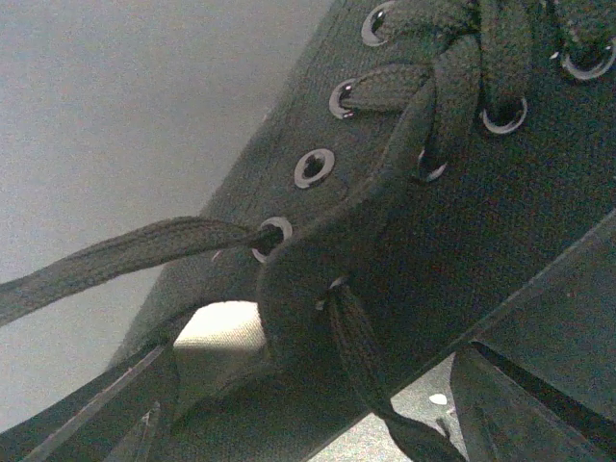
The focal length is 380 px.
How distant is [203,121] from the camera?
0.159 metres

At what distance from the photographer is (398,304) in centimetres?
8.3

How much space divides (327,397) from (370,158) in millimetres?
56

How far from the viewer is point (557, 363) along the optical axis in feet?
0.320

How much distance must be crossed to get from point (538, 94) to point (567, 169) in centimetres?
1.5

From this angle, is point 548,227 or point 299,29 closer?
point 548,227

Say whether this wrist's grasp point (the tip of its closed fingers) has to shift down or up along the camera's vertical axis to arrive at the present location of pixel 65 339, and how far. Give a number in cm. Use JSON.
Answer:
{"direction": "down", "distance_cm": 2.6}

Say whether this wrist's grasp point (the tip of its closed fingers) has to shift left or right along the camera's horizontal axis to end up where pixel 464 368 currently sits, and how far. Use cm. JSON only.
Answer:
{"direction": "right", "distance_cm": 3.4}

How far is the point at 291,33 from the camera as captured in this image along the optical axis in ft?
0.455

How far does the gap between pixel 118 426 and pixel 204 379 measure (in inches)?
1.06

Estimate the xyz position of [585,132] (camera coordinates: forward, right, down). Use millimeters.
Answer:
(67, 51, -18)

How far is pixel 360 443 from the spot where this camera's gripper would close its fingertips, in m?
0.048

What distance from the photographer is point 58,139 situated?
0.212 metres

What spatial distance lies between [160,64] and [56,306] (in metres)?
0.145

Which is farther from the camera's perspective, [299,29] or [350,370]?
[299,29]

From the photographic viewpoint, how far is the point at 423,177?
2.99 inches

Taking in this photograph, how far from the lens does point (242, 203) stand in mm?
88

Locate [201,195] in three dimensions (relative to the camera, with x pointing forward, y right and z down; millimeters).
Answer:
(159, -43, -15)

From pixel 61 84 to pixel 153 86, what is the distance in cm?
7.9

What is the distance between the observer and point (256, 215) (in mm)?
83

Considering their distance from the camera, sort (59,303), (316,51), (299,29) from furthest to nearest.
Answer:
(59,303) > (299,29) > (316,51)

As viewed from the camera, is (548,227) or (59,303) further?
(59,303)

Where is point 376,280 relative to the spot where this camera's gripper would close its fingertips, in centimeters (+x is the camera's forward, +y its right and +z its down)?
(-1.3, 1.3, -2.3)

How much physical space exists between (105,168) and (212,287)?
146 millimetres

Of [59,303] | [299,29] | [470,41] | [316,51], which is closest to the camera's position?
[470,41]

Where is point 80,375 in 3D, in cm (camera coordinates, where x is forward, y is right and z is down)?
(19.8, -11.9, 7.6)

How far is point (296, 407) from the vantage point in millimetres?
89
